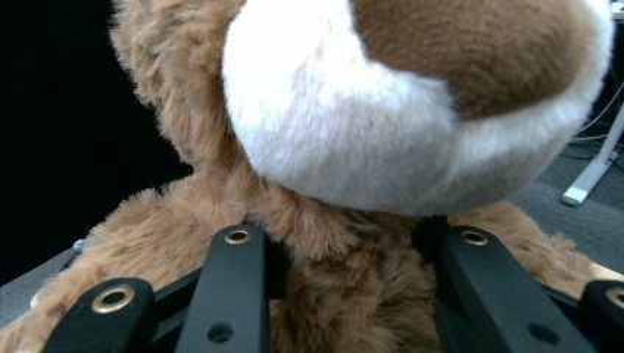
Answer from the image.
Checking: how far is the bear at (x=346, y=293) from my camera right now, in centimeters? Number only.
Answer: 8
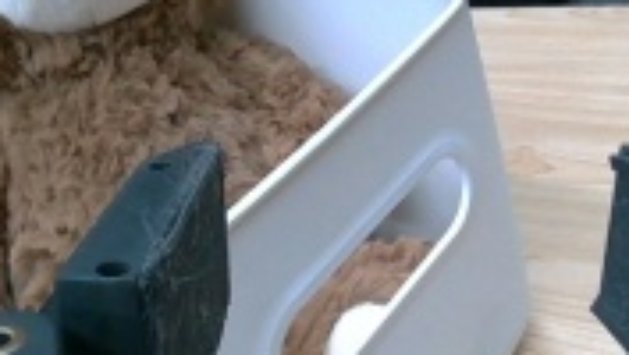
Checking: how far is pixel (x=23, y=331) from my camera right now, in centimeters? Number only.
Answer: 7
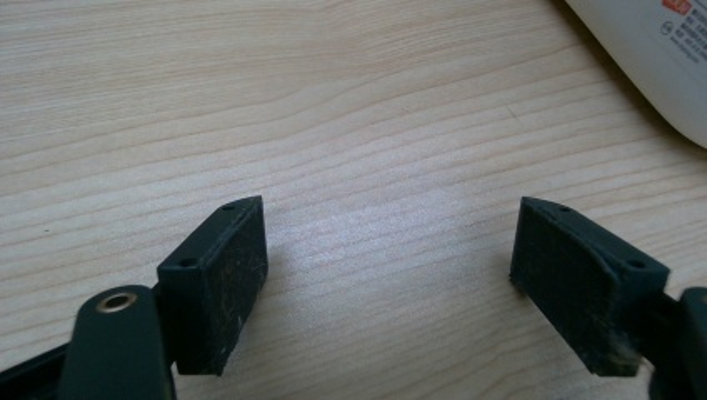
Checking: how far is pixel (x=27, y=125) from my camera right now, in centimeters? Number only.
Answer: 15
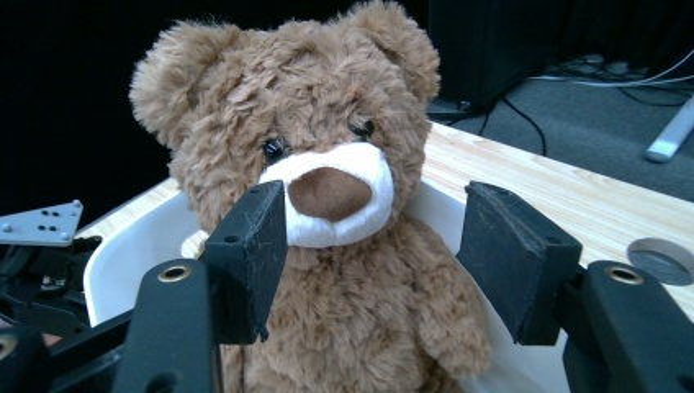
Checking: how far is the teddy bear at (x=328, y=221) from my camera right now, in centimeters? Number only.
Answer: 15
